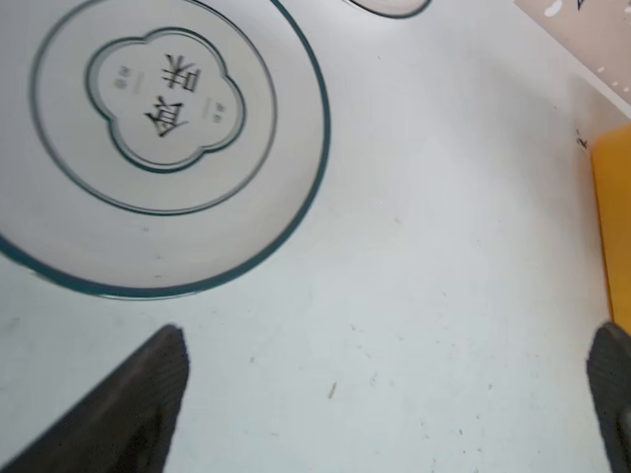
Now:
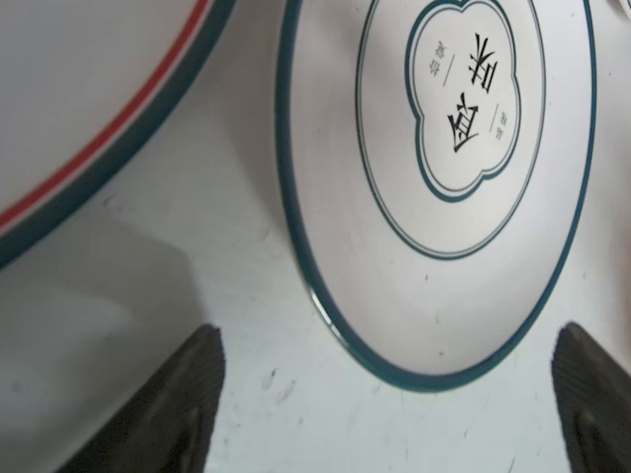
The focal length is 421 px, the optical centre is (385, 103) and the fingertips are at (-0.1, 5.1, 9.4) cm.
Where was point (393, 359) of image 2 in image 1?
[104, 281]
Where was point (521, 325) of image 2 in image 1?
[266, 247]
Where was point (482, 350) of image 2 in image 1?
[217, 268]
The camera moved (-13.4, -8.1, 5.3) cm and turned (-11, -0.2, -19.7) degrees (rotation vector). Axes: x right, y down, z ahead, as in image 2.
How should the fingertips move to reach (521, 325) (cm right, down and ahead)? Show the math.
In image 1: (266, 247)
Lens distortion: small
With the camera's turn undone = (266, 247) rotated by (11, 0.2, 19.7) degrees = (245, 117)
Shift in x = 245 - 521 = -276 px
Pixels from centre = 245 - 385 = -140 px
Depth = (focal length × move right - pixels from centre × move ahead) / shift = (421 × (-13.4) - (-140) × 5.3) / (-276) = (-5641.4 - (-742)) / (-276) = -4899.4 / (-276) = 17.8 cm
Right of the camera ≈ 5.7 cm
Down from the camera ≈ 8.8 cm
Offset = (right, down, depth) - fingertips = (5.7, 8.8, 17.8) - (-0.1, 5.1, 9.4) = (5.8, 3.7, 8.4) cm
Is that point where the fingertips would close? no
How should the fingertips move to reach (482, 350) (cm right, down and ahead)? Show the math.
In image 1: (217, 268)
Lens distortion: small
With the camera's turn undone = (217, 268) rotated by (11, 0.2, 19.7) degrees = (195, 120)
Shift in x = 195 - 482 = -287 px
Pixels from centre = 195 - 385 = -190 px
Depth = (focal length × move right - pixels from centre × move ahead) / shift = (421 × (-13.4) - (-190) × 5.3) / (-287) = (-5641.4 - (-1007)) / (-287) = -4634.4 / (-287) = 16.1 cm
Right of the camera ≈ 3.7 cm
Down from the camera ≈ 8.8 cm
Offset = (right, down, depth) - fingertips = (3.7, 8.8, 16.1) - (-0.1, 5.1, 9.4) = (3.8, 3.7, 6.7) cm
Is that point where the fingertips would close? no
